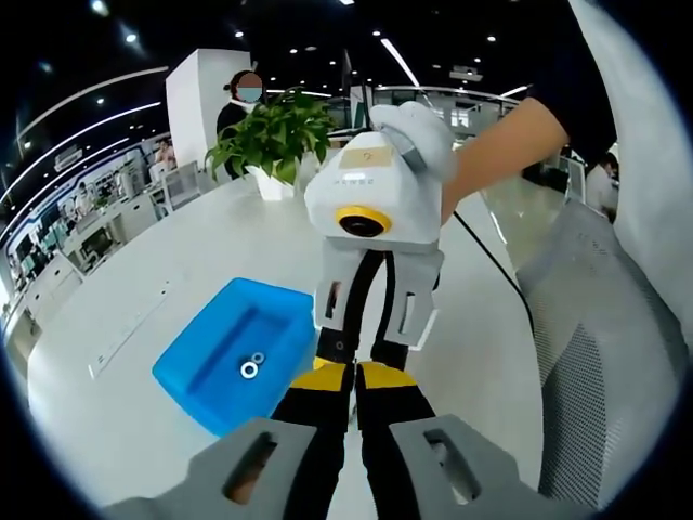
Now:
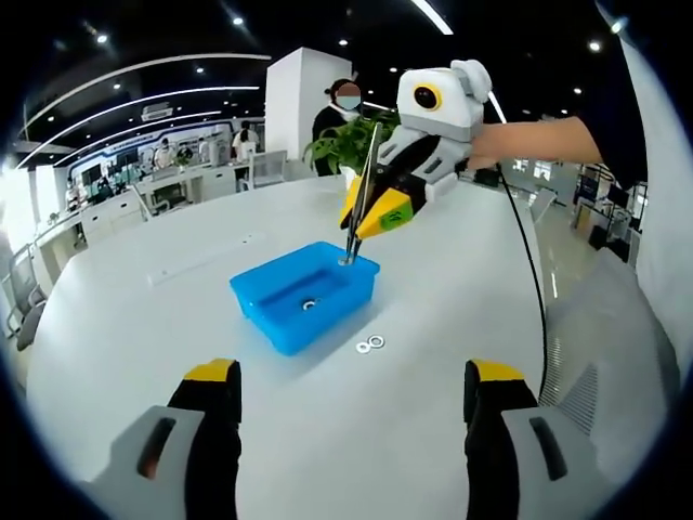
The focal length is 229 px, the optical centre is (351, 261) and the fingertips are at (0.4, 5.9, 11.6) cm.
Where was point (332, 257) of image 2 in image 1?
[254, 294]
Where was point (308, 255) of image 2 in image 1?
[227, 299]
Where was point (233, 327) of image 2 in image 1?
[173, 421]
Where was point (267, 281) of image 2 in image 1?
[192, 351]
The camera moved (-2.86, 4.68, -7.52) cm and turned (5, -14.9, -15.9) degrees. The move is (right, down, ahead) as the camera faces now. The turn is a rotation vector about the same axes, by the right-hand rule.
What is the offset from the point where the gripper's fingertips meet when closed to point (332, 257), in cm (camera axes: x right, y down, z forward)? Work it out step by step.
Same point in image 1: (254, 294)
Lens distortion: small
Corrected for the turn = (254, 294) rotated by (-5, 14.9, 15.9) degrees = (310, 293)
Shift in y = 293 - 257 = 36 px
Pixels from centre = 293 - 261 = 32 px
Depth = (focal length * move down - pixels from centre * move ahead) / shift = (229 * 4.68 - 32 * (-7.52)) / 36 = (1071.72 - (-240.64)) / 36 = 1312.36 / 36 = 36.5 cm
Right of the camera = (x - centre x) * depth / focal length = (332 - 351) * 36.5 / 229 = -3.0 cm
Down from the camera = (y - centre y) * depth / focal length = (257 - 261) * 36.5 / 229 = -0.6 cm
From the fingertips = (right, down, depth) - fingertips = (-3.0, -0.6, 36.5) - (0.4, 5.9, 11.6) = (-3.4, -6.5, 24.9) cm
Between the fingers? no
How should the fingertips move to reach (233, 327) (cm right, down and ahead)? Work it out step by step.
Same point in image 1: (173, 421)
Lens distortion: too large to triangulate
Depth by eye: about 25.8 cm
Right of the camera: about -15.1 cm
Down from the camera: about 8.5 cm
From the fingertips = (right, down, depth) - fingertips = (-15.1, 8.5, 25.8) - (0.4, 5.9, 11.6) = (-15.5, 2.6, 14.2) cm
Between the fingers? no
